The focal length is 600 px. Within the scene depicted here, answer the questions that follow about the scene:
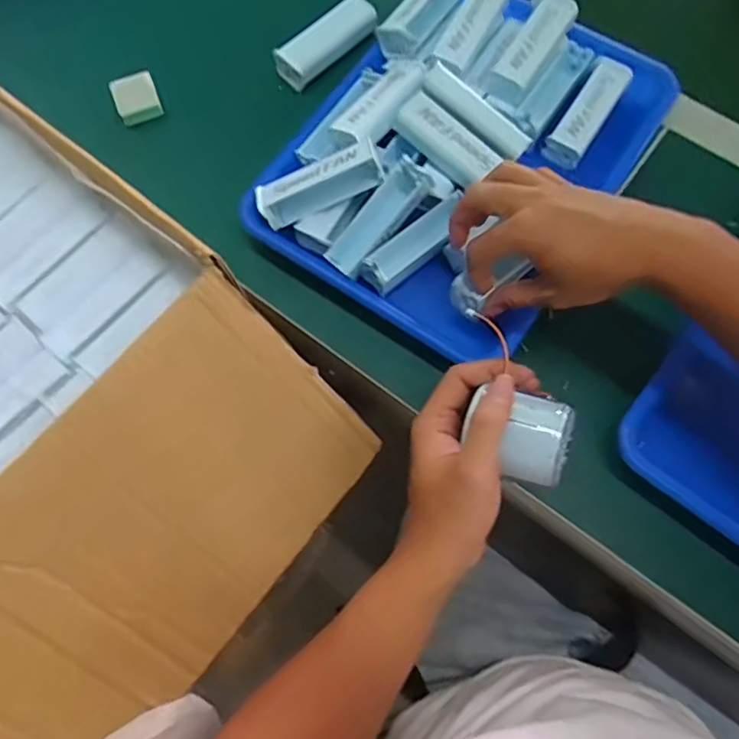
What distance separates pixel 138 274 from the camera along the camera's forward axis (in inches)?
17.03

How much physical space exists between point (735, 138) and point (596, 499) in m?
0.366

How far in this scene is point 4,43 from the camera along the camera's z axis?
72.6cm

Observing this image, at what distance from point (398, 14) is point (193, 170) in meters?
0.363

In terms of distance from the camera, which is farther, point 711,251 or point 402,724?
point 402,724

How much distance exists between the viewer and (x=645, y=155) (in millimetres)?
526

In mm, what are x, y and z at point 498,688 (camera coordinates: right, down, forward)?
(94, 233, 435)

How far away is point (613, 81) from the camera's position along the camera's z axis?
20.67 inches

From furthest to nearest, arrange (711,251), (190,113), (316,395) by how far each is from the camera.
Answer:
(190,113) > (316,395) > (711,251)

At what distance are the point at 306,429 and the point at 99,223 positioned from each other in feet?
0.733

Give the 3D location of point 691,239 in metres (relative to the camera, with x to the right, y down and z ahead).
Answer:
(0.184, -0.074, 0.340)

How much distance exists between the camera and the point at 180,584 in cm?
37.2

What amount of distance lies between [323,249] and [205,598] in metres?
0.271

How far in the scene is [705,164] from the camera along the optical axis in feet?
1.741

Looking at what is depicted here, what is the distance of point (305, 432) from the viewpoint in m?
0.405

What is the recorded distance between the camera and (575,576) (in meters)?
0.547

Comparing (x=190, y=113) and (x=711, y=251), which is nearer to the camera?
(x=711, y=251)

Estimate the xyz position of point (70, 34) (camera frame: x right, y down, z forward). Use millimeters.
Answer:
(-366, -410, 729)

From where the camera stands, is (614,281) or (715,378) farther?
(715,378)

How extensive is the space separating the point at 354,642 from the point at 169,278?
0.276 meters

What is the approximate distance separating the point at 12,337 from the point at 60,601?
18.7 centimetres

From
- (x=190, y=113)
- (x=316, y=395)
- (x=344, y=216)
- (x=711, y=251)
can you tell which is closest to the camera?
(x=711, y=251)

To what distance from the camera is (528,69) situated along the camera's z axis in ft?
1.639
